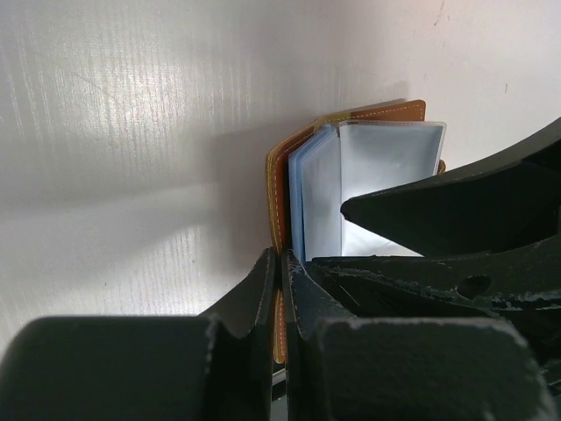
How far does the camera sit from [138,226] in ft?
0.49

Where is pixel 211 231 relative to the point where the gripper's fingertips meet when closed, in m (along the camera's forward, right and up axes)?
(0.023, -0.034, 0.009)

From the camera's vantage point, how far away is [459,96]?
257mm

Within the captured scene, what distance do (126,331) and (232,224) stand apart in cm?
14.6

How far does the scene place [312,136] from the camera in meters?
0.16

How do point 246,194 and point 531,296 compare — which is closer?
point 531,296

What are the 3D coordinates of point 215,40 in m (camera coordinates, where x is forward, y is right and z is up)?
(0.146, -0.029, 0.075)

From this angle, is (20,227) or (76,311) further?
(76,311)

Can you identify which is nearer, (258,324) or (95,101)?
(258,324)

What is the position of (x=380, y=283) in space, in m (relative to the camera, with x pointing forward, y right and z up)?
(0.120, 0.034, -0.024)

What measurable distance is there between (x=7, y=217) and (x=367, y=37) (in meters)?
0.19

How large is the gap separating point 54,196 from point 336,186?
13.2 centimetres

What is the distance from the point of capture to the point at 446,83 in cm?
24.4

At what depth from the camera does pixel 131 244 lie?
0.15m

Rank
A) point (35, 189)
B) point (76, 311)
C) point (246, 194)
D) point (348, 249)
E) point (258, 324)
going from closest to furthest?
point (258, 324) < point (35, 189) < point (76, 311) < point (246, 194) < point (348, 249)

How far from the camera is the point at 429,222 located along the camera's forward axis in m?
0.16

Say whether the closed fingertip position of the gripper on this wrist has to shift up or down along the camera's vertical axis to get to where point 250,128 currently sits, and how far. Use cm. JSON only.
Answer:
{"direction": "up", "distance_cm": 6.0}

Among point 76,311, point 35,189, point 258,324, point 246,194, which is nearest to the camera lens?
point 258,324

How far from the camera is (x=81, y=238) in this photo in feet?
0.46

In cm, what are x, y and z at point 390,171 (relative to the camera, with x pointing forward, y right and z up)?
(20.3, 6.4, 2.6)

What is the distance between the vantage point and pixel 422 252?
17.3 cm

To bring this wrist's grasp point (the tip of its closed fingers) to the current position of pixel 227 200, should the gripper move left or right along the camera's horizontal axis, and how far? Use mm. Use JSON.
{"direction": "left", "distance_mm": 26}

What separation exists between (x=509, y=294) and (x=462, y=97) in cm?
22.0

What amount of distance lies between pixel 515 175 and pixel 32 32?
0.18 m

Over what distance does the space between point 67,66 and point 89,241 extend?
2.63 inches

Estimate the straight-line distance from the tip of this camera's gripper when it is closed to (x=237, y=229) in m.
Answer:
0.04

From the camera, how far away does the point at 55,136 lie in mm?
124
